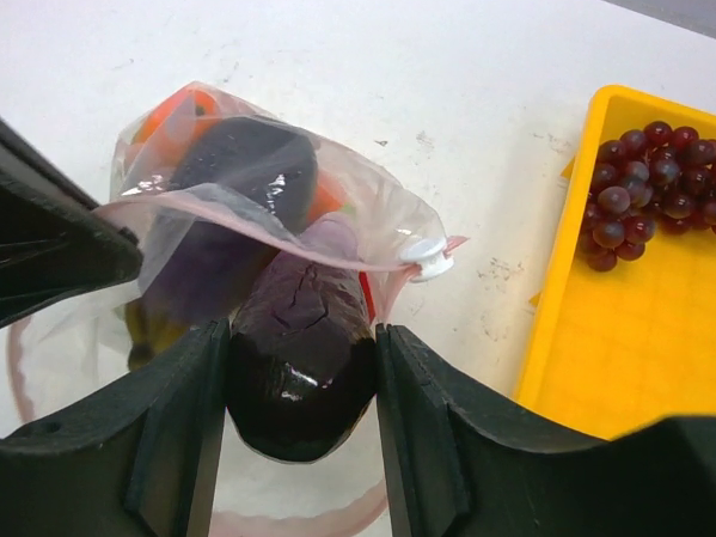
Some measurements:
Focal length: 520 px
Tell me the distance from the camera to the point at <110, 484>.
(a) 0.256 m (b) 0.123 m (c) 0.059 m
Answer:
c
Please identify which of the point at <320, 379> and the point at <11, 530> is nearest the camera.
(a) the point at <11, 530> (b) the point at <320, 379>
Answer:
a
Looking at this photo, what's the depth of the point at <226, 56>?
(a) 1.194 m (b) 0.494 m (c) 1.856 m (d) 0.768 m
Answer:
b
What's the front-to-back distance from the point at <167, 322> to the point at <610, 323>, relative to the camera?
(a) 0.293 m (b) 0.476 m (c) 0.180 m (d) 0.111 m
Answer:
c
